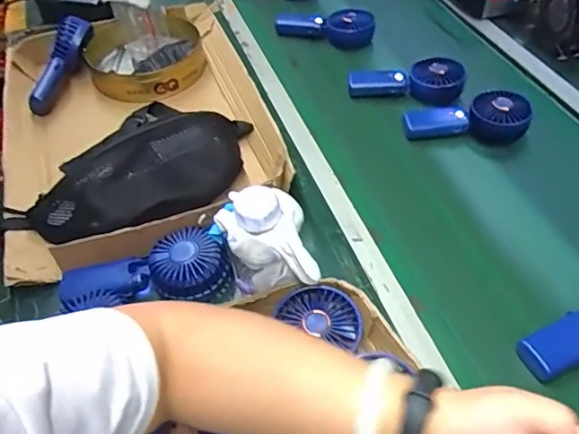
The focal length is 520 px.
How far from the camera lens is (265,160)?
719 mm

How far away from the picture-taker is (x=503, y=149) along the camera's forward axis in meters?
0.756

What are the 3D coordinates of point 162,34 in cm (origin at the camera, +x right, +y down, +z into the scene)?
(-21.2, -30.5, 86.7)

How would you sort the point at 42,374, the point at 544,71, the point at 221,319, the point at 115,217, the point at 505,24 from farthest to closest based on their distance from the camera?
1. the point at 505,24
2. the point at 544,71
3. the point at 115,217
4. the point at 221,319
5. the point at 42,374

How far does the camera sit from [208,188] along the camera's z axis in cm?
62.4

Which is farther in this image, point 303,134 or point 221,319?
point 303,134

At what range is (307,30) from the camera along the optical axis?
0.940m

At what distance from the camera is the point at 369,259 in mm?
612

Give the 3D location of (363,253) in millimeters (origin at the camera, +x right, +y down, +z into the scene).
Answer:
(88, 44, 617)

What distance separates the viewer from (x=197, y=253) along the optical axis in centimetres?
56.2

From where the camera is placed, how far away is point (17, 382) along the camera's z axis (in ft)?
0.896

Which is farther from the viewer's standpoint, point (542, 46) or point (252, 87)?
point (542, 46)

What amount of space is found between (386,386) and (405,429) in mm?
29

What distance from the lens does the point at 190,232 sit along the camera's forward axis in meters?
0.587

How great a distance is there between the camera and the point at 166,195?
2.024ft

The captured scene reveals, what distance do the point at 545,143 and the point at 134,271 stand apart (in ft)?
1.920

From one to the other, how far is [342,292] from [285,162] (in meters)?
0.201

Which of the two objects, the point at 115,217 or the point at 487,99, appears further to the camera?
the point at 487,99

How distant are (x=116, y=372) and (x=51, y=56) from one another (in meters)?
0.663

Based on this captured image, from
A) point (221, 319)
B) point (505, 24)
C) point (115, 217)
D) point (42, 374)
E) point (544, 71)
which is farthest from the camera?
point (505, 24)

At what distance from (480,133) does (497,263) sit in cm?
23.0

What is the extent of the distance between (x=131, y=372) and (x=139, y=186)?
34.9 centimetres

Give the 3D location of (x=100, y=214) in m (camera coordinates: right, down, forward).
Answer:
(-0.221, -0.003, 0.612)
